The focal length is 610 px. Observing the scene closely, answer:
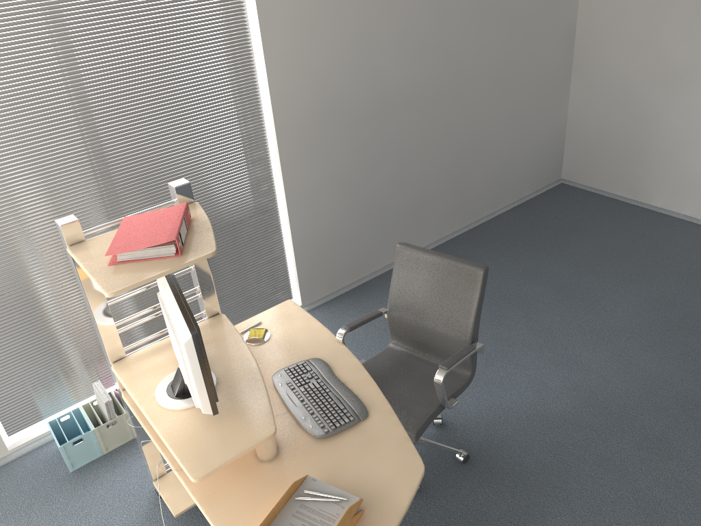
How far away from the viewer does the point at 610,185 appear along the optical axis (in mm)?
5562

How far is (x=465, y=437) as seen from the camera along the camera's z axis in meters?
3.27

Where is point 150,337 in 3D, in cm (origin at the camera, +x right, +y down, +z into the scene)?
(-91, 34, 275)

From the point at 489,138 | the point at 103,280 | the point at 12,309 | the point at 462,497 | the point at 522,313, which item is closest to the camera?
the point at 103,280

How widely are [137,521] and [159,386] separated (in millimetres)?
967

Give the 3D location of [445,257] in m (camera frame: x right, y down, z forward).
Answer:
(0.45, -0.02, 2.86)

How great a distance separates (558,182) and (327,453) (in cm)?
445

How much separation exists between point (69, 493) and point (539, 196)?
451 centimetres

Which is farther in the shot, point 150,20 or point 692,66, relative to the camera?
point 692,66

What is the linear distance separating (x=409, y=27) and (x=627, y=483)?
10.0ft

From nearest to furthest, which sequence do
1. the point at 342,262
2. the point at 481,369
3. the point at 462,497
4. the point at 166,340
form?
the point at 166,340 < the point at 462,497 < the point at 481,369 < the point at 342,262

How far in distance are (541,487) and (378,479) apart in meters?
1.17

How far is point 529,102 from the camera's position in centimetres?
521

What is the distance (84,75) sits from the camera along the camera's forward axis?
302 cm

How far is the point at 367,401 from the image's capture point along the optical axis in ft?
8.29

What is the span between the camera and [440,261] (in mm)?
2871

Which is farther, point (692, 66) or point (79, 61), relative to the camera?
point (692, 66)

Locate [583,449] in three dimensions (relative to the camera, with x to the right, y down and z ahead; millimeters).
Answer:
(1201, 961, 3128)

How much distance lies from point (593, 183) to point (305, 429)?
4346mm

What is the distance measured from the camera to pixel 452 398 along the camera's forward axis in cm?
281

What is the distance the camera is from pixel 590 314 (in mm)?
4096

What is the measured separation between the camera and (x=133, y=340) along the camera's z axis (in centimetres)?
372
